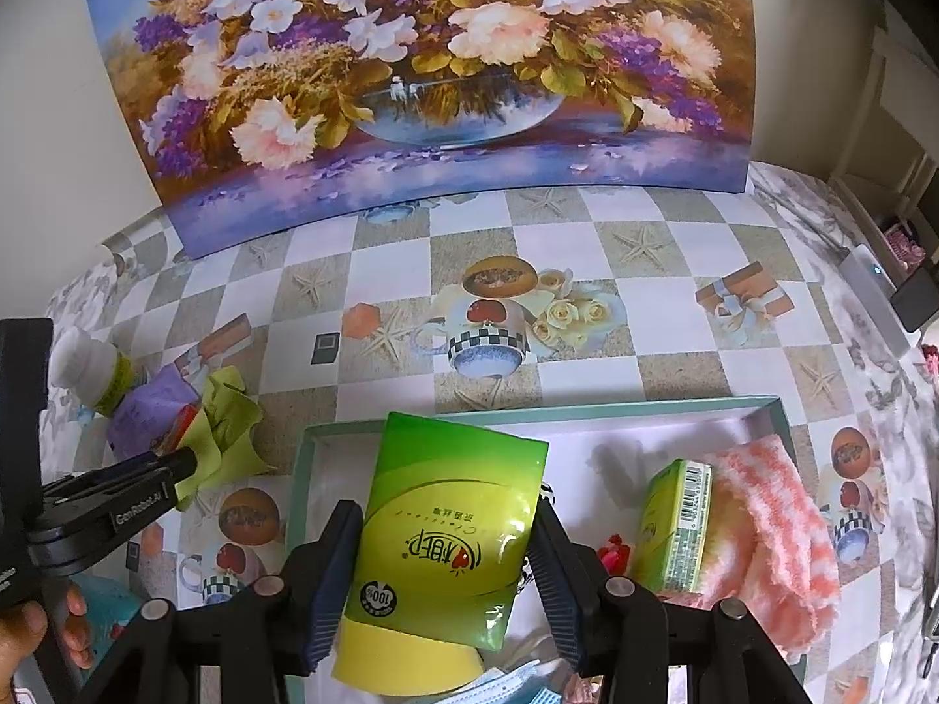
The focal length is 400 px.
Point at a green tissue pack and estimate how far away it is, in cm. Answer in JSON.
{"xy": [452, 525], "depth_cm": 10.3}
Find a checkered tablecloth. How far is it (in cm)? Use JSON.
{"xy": [628, 336], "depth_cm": 24.3}
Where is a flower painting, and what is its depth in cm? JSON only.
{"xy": [432, 75], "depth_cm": 23.5}
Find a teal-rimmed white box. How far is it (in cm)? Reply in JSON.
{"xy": [628, 411], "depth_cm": 20.4}
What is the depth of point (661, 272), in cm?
25.6
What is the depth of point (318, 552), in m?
0.090
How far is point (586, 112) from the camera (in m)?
0.249
